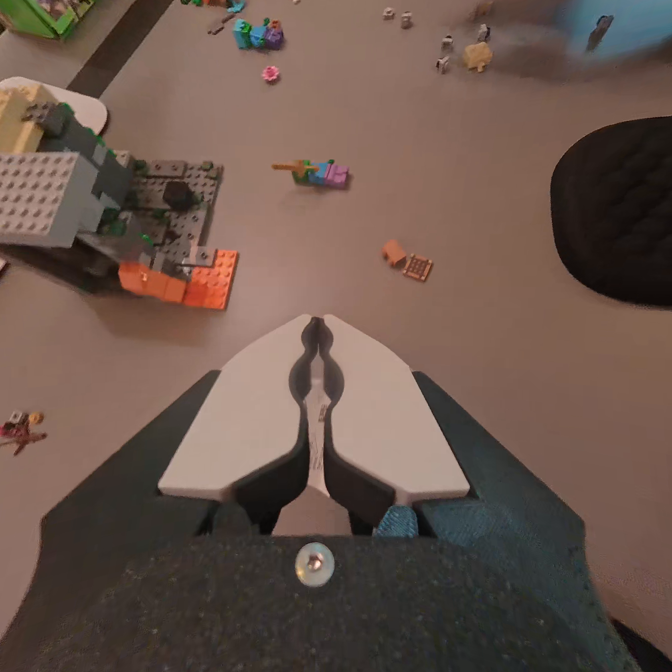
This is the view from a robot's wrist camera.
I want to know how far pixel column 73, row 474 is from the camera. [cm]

21.6

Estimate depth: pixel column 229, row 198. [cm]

26.7

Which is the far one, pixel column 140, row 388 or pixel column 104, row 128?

pixel column 104, row 128

